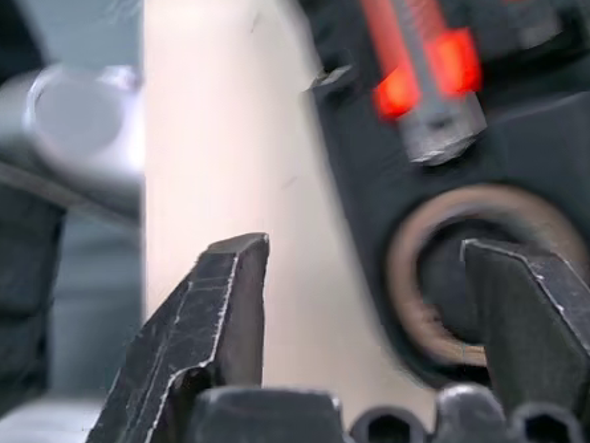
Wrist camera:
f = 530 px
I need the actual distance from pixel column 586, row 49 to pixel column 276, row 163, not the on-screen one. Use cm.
Close to 11.2 cm.
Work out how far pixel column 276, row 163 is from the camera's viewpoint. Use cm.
Approximately 19.8 cm.
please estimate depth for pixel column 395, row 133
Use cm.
It's roughly 16.7 cm from the lens.
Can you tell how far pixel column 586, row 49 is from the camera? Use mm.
Around 165 mm.
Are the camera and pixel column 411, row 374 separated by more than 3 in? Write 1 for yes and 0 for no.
1
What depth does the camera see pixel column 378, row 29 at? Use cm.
Estimated at 18.2 cm.
